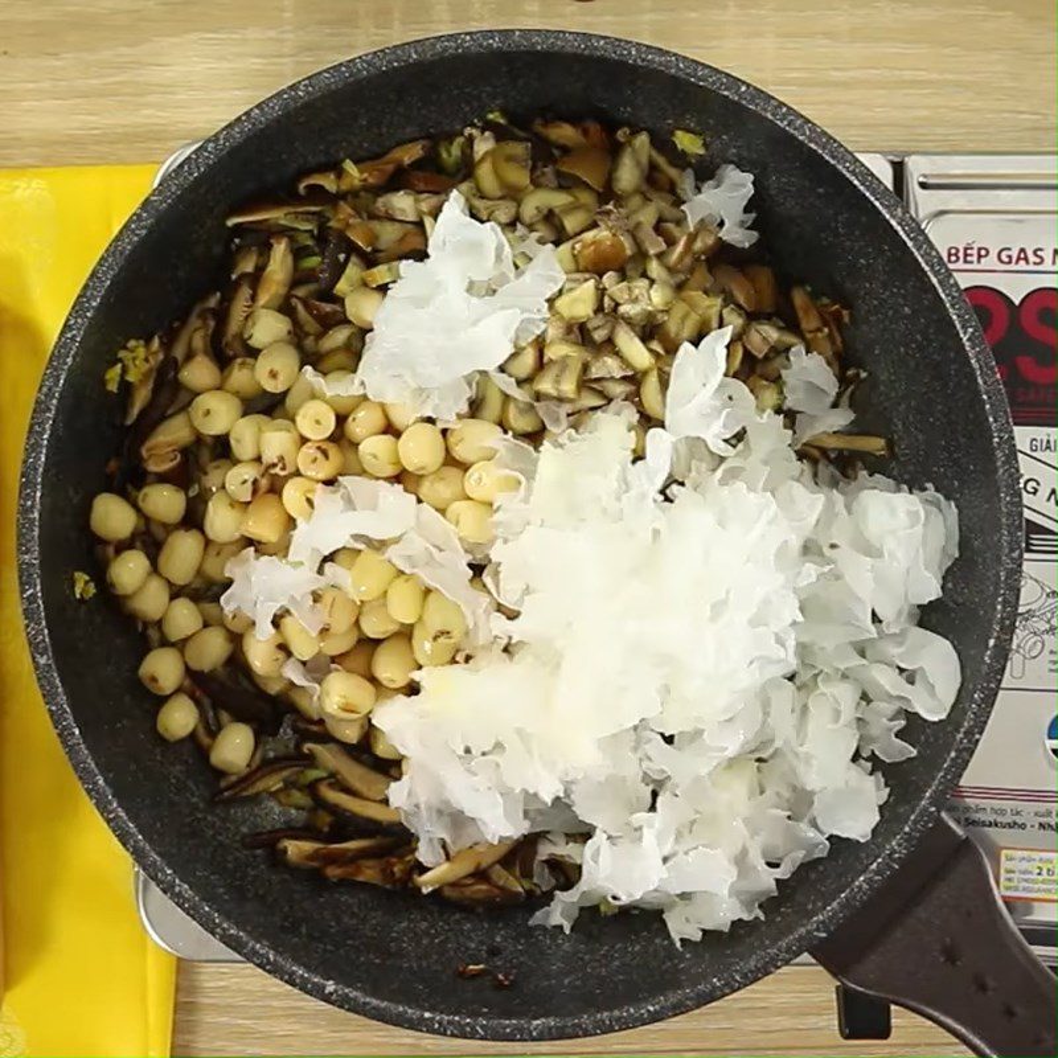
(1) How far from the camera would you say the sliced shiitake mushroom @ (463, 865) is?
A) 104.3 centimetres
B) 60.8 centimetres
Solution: B) 60.8 centimetres
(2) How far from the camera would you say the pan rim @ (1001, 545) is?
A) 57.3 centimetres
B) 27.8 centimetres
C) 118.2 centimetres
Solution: A) 57.3 centimetres
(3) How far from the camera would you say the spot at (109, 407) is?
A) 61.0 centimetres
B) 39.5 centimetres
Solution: A) 61.0 centimetres
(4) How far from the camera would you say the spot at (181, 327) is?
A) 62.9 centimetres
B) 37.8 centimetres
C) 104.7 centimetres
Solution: A) 62.9 centimetres
